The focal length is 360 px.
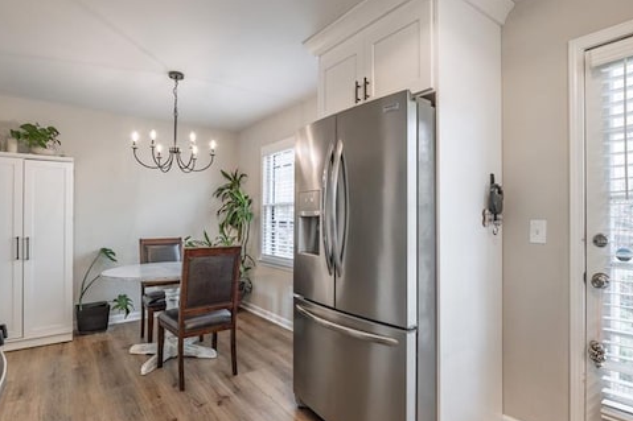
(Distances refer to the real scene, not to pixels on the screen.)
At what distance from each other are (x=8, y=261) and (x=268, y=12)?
10.9 ft

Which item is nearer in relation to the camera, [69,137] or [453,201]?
[453,201]

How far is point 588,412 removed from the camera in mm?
1757

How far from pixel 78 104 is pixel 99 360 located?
9.06ft

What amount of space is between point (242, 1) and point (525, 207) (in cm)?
203

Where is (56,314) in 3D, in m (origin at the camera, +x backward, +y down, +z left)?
(-3.62, 1.04, 2.59)

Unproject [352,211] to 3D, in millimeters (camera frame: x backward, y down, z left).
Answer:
(-1899, 8, -194)

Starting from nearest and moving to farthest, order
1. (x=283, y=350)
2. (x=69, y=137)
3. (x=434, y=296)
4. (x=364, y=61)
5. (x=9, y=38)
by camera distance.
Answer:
(x=434, y=296)
(x=364, y=61)
(x=9, y=38)
(x=283, y=350)
(x=69, y=137)

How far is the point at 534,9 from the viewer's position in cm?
197

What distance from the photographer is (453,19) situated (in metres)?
1.81

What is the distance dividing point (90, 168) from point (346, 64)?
3.44 meters

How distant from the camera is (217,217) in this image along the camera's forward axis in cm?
514

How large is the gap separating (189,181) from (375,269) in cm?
379

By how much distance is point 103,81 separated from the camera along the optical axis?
3.32m

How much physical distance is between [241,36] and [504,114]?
5.93ft

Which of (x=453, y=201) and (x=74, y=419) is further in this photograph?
(x=74, y=419)

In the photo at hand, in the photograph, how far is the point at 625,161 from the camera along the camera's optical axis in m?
1.66

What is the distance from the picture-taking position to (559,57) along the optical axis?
1.88 metres

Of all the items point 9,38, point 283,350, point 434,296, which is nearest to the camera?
point 434,296

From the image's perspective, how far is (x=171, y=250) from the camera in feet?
13.7

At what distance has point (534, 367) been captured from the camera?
196 cm

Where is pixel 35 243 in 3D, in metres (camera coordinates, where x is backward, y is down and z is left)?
(-3.53, 0.32, 2.72)

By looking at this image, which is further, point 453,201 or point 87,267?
point 87,267
